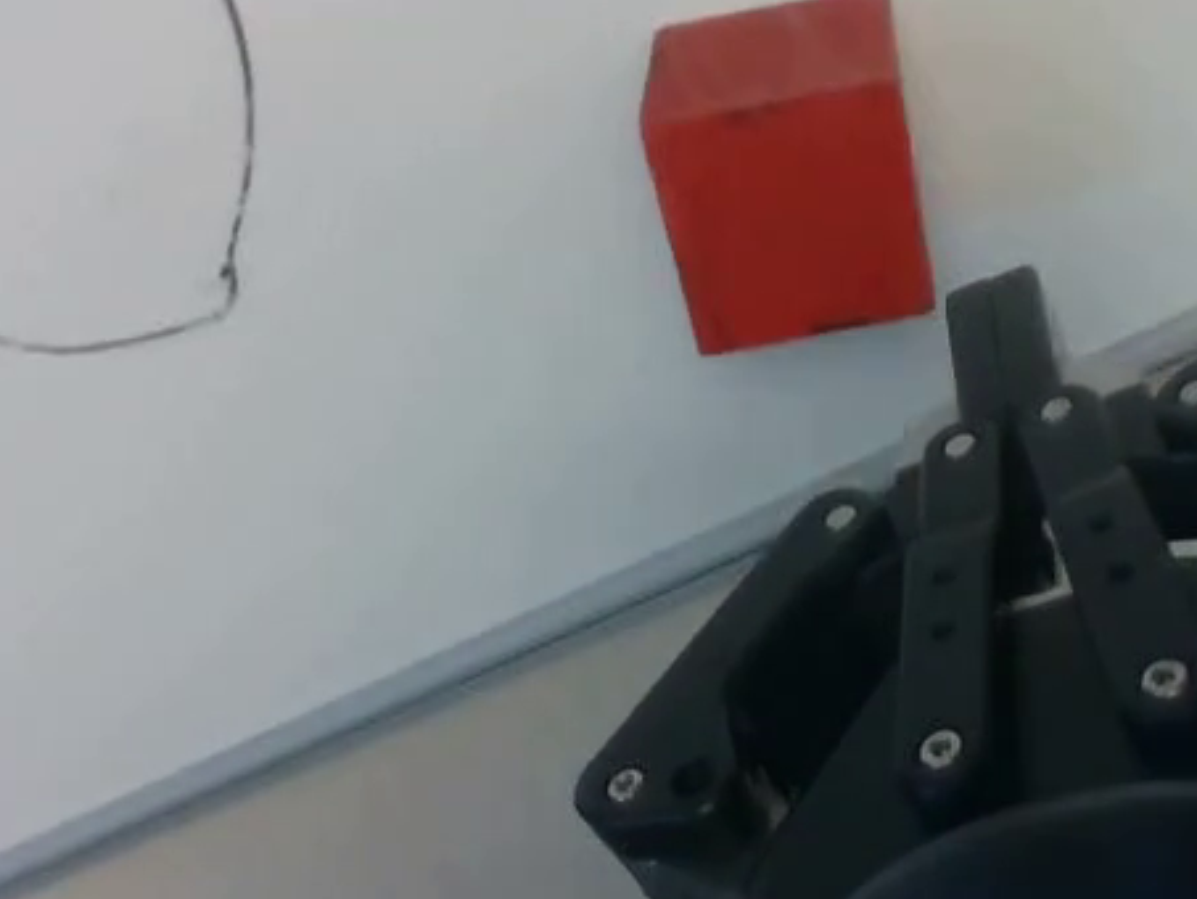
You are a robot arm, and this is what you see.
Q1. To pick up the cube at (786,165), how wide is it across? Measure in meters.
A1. 0.049 meters

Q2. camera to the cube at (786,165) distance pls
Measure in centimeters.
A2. 30.1 centimeters

